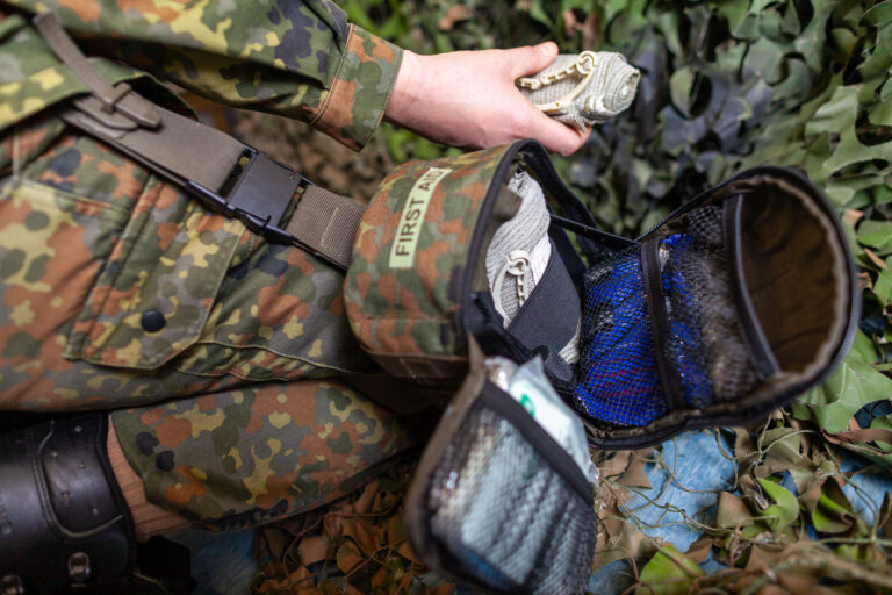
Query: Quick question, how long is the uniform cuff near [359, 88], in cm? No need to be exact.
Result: 11 centimetres
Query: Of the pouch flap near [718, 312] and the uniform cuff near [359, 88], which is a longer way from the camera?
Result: The uniform cuff
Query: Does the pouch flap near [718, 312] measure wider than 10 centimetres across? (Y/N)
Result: Y
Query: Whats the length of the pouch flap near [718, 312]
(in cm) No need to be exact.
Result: 25 centimetres
